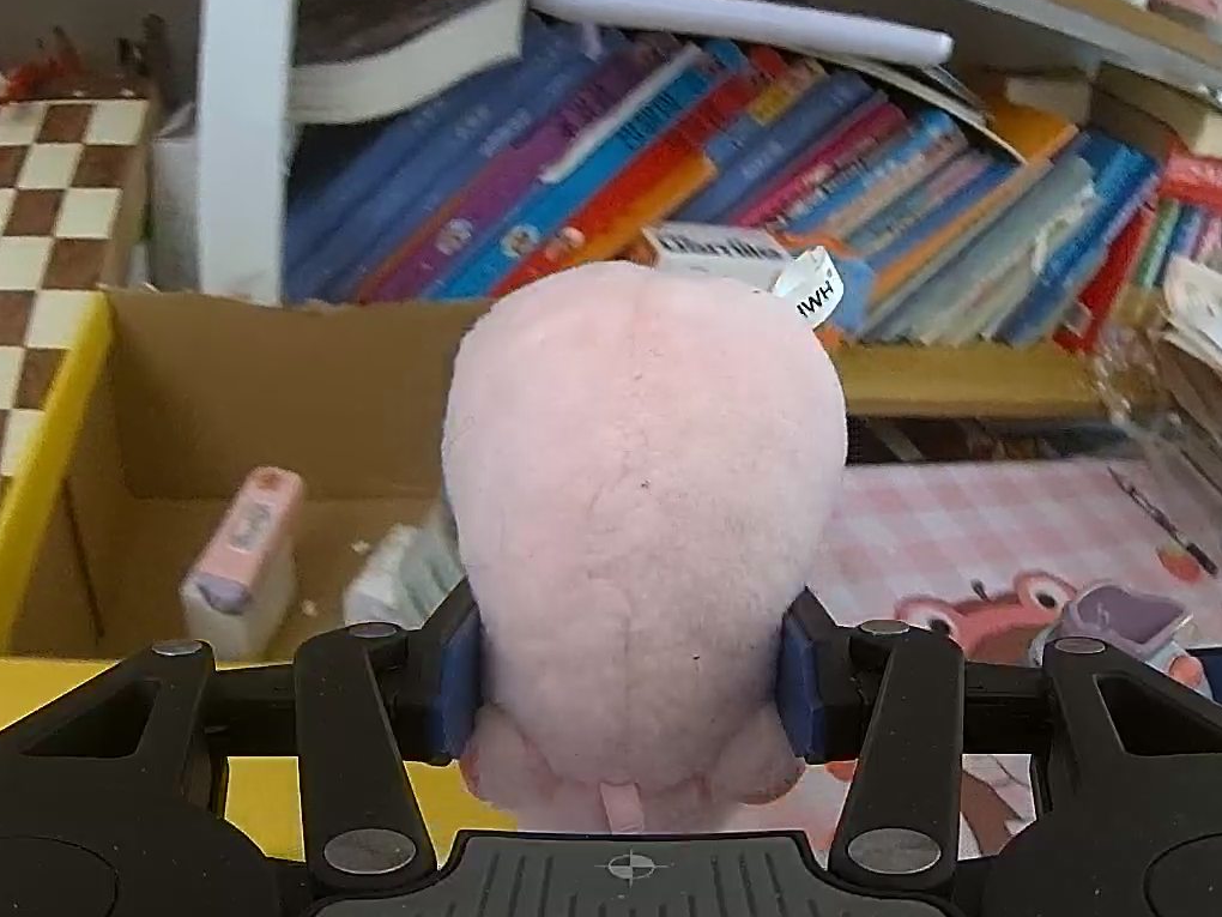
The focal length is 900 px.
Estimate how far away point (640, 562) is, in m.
0.12
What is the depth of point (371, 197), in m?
0.49
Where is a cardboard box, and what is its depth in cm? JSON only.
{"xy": [176, 392], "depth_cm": 37.9}
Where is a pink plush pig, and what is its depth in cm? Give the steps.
Pixel: (642, 430)
Edges: (460, 547), (816, 547)
Size in the image = 816 - 460 = 356 px
Actual size ≈ 5.2 cm
Depth = focal length * actual size / size in the image = 900 * 5.2 / 356 = 13.1 cm
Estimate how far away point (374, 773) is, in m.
0.07
